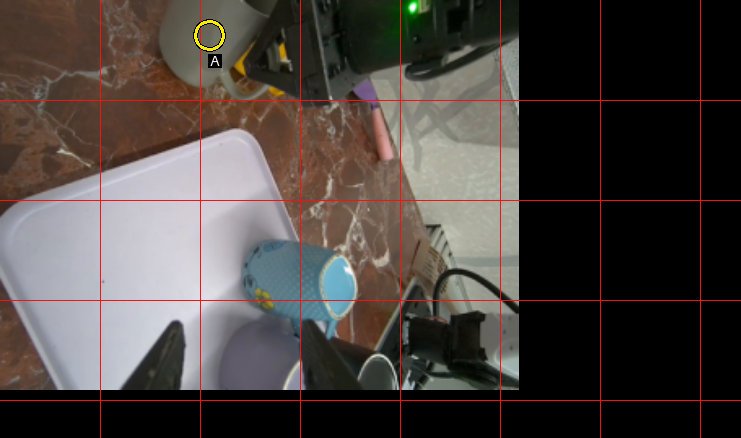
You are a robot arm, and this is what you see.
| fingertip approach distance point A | 18.5 centimetres |
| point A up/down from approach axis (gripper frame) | 10.9 centimetres up |
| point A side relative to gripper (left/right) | left |
